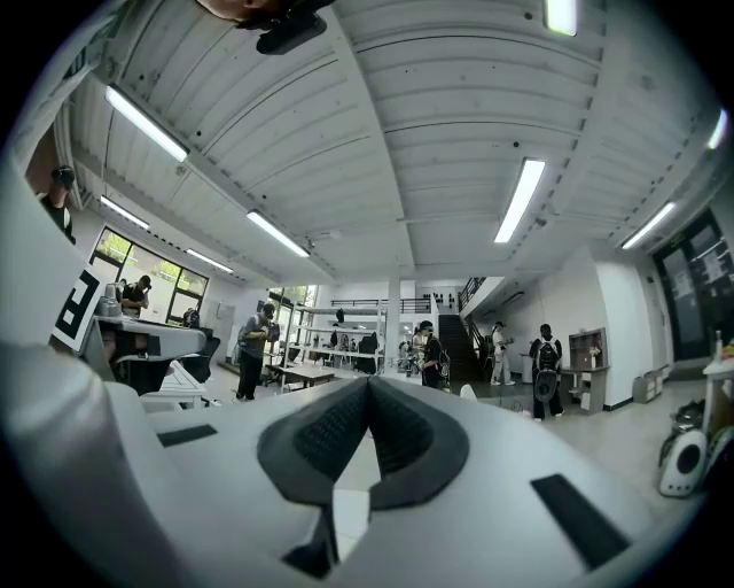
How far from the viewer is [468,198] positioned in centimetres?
196.8

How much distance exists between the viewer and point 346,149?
1528mm

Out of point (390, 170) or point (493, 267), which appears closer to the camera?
point (390, 170)

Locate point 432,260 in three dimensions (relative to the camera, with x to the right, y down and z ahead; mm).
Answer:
(1412, -704, 3657)

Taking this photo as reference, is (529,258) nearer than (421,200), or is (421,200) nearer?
(421,200)

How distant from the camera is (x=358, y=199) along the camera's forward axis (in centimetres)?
222.1

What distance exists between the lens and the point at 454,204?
6.978 feet

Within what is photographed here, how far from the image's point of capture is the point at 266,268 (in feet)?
15.253

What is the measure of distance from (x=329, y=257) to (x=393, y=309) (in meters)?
1.883

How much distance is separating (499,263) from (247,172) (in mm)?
4935

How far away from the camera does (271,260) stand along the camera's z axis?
4.143 meters

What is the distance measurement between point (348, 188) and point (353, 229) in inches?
32.10

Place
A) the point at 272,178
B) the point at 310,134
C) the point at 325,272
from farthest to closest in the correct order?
the point at 325,272
the point at 272,178
the point at 310,134

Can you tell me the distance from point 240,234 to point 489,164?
14.369 feet

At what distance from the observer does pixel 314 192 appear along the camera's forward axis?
6.961 ft

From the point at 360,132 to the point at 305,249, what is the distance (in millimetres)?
2017

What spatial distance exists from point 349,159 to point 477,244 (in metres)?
2.668

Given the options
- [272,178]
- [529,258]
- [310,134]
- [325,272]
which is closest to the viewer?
[310,134]

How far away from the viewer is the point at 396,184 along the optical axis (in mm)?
1715

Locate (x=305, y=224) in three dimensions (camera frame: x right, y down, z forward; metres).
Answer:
(-1.094, -1.166, 2.782)

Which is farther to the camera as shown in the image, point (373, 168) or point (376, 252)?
point (376, 252)

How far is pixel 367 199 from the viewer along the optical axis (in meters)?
2.210

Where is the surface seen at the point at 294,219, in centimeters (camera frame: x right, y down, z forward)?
(-125.9, -121.4, 266.1)
